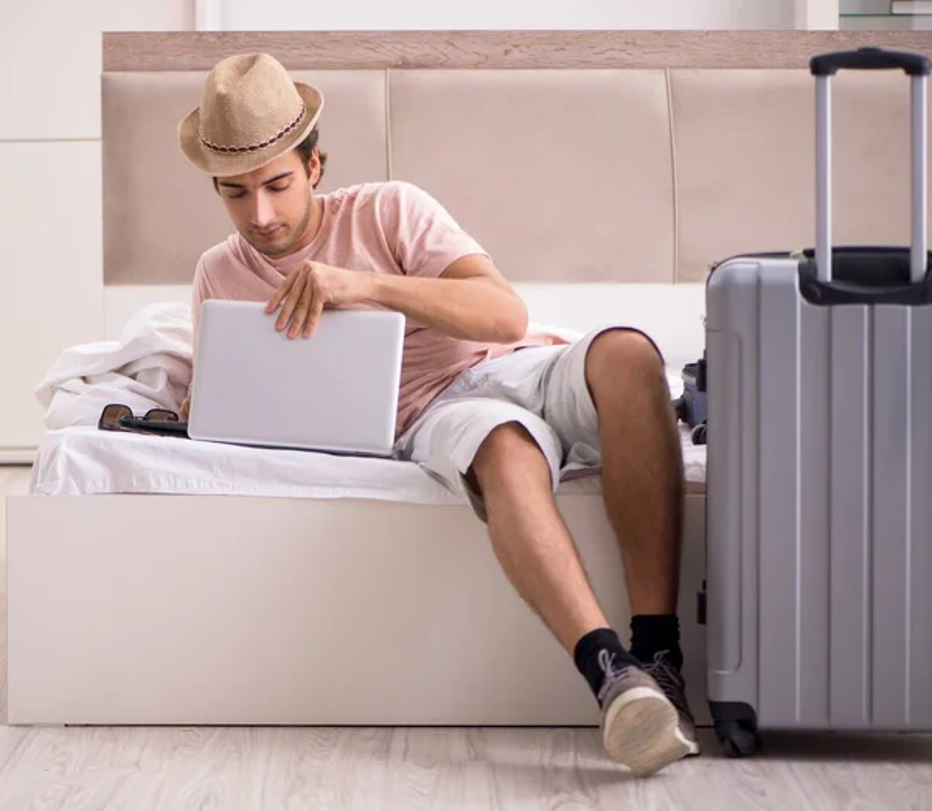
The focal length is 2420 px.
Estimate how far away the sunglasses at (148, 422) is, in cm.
420.0
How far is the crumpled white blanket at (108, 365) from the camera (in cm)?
456.5
